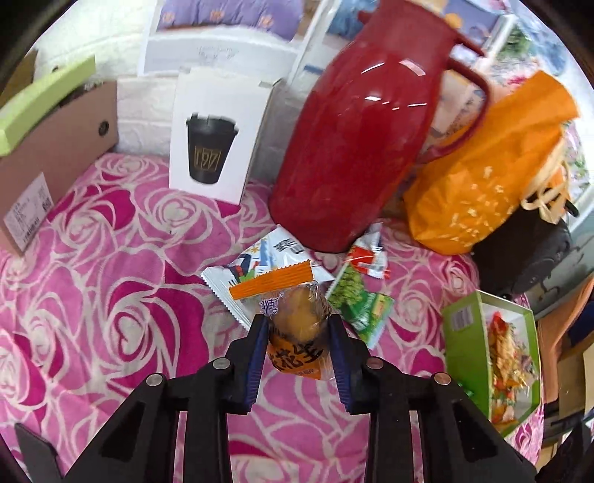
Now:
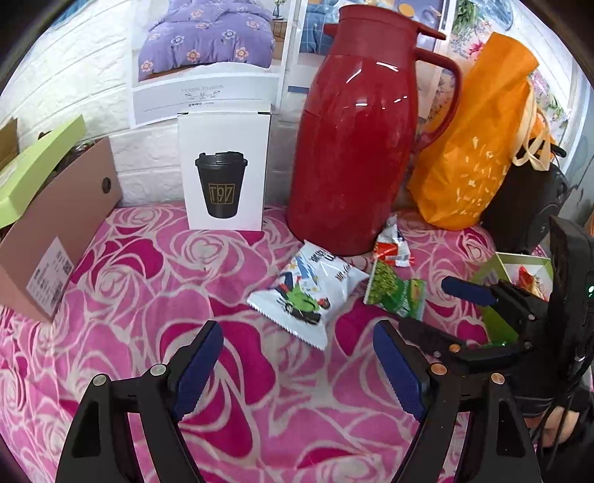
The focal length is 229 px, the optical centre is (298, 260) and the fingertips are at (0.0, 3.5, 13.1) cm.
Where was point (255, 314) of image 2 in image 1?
[206, 290]
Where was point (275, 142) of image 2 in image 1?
[277, 119]
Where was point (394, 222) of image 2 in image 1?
[378, 229]
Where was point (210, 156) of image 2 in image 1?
[202, 118]
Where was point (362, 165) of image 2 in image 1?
[358, 161]
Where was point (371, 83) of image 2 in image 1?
[391, 81]
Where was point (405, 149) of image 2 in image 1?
[408, 157]
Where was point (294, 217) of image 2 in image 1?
[276, 199]
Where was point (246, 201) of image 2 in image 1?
[229, 171]
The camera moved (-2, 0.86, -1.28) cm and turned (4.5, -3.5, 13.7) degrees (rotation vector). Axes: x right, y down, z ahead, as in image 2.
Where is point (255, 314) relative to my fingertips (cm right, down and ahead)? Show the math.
Match in image 1: (206, 290)
Lens distortion: too large to triangulate
Estimated depth ~ 20.0 cm
Right of the camera = (x - centre x) * depth / focal length = (255 - 298) * 20.0 / 229 = -3.8 cm
Down from the camera = (y - centre y) * depth / focal length = (314 - 260) * 20.0 / 229 = 4.7 cm
Offset = (right, down, depth) - fingertips = (-3.8, 4.7, 20.0) - (0.0, 3.5, 13.1) = (-3.8, 1.2, 6.9) cm
If I closed now, would that point be between the fingertips? no
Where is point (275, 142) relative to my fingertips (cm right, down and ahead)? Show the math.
Match in image 1: (277, 119)
Lens distortion: too large to triangulate
Estimated depth ~ 29.0 cm
Right of the camera ~ -3.2 cm
Down from the camera ~ -16.7 cm
Offset = (right, down, depth) - fingertips = (-3.2, -16.7, 29.0) - (0.0, 3.5, 13.1) = (-3.2, -20.2, 15.9) cm
If I closed now, would that point be between the fingertips? no
